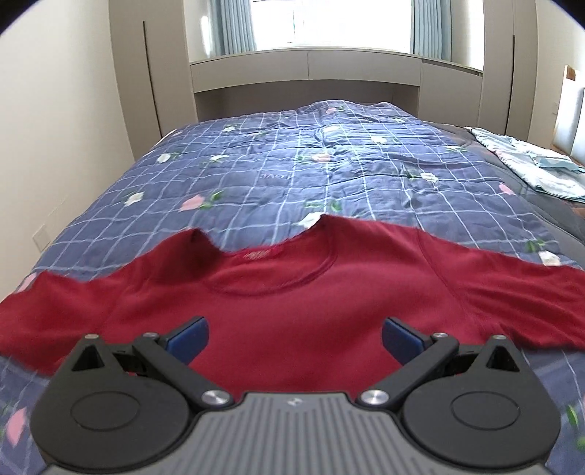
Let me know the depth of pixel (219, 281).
0.287 m
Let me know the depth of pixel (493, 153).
0.723 m
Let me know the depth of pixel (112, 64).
1.132 m
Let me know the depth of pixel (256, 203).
0.434 m
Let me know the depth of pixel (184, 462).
0.037 m
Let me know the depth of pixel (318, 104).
0.981 m
